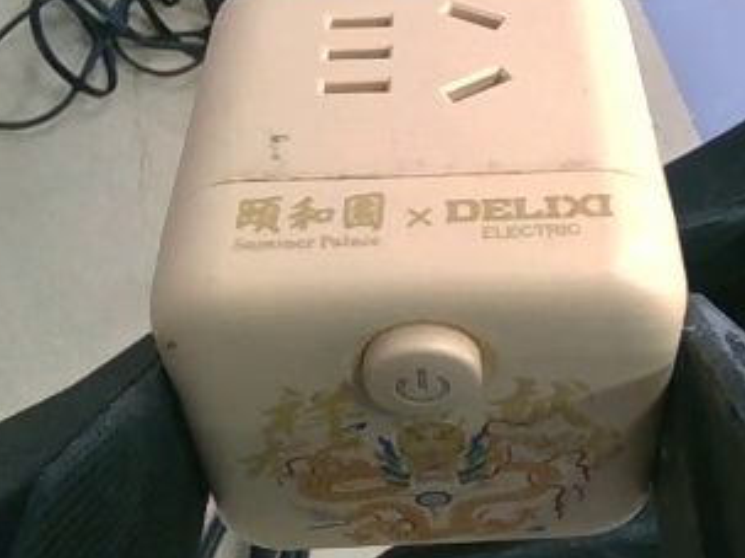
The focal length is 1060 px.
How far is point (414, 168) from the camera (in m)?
0.111
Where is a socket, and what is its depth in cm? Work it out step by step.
Pixel: (421, 251)
Endpoints: (156, 270), (679, 242)
Span in the image = sqrt((679 - 156)**2 + (270 - 242)**2) = 524 px
Actual span ~ 5.4 cm
Distance from the camera = focal length * actual span / span in the image = 1060 * 5.4 / 524 = 10.9 cm
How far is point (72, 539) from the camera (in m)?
0.091
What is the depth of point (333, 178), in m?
0.109
